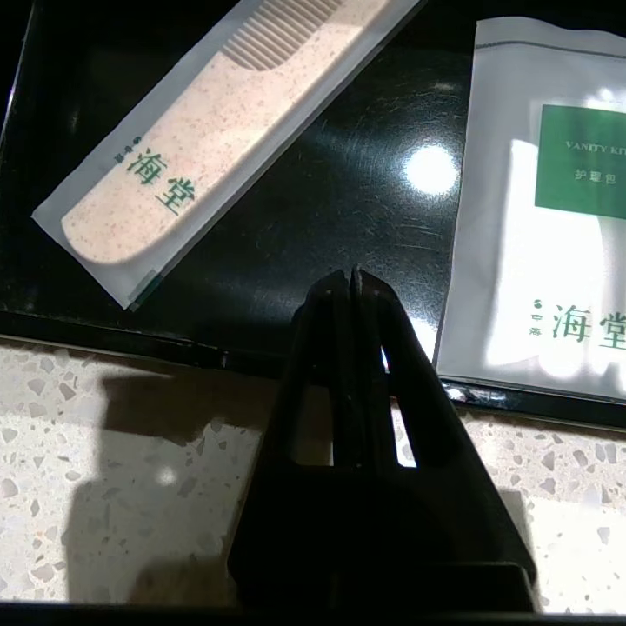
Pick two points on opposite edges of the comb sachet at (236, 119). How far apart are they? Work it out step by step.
Real size: about 4.0 cm
Opposite edges: (178, 63), (276, 158)
Size in pixels = sqrt((276 - 178)^2 + (158 - 63)^2) = 136 px
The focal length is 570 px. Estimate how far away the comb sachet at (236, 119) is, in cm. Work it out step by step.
Depth = focal length * real size / size in pixels = 570 * 4.0 / 136 = 16.8 cm
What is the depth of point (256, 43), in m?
0.155
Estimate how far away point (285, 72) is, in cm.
15.4
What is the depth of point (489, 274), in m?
0.143
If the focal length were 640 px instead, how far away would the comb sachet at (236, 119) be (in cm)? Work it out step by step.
Depth = focal length * real size / size in pixels = 640 * 4.0 / 136 = 18.8 cm
